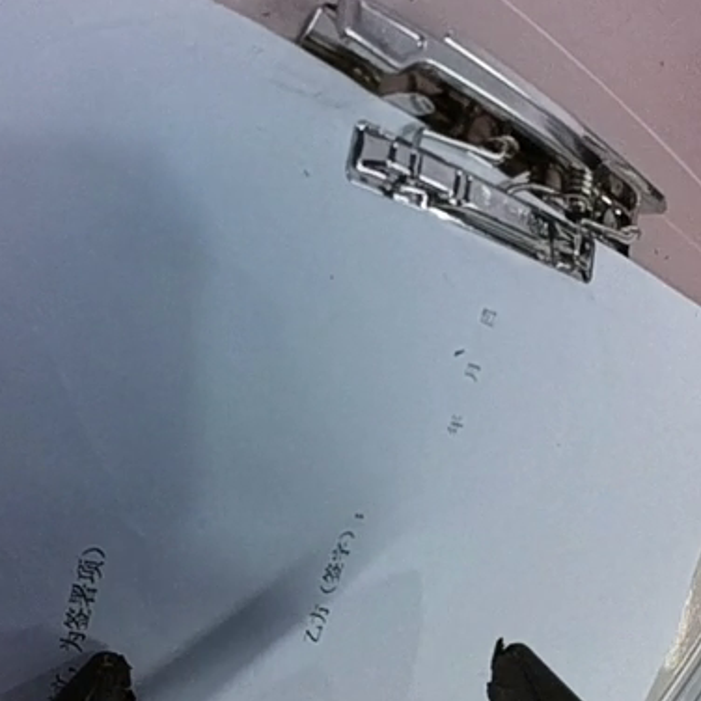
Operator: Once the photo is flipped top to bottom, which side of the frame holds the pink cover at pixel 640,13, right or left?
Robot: right
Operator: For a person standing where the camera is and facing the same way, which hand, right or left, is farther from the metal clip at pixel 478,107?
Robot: left
